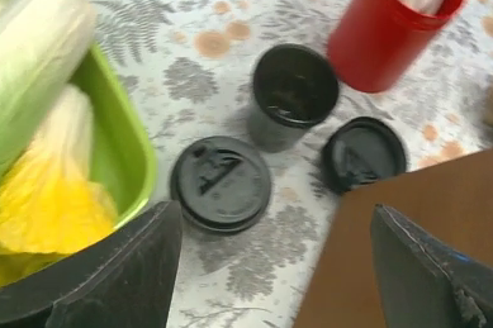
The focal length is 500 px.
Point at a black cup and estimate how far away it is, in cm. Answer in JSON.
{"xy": [294, 84], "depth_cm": 54.5}
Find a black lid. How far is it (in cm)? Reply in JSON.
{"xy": [221, 176], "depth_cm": 42.8}
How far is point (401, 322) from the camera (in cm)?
11.5
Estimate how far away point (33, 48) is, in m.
0.382
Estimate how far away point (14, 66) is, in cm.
36.9
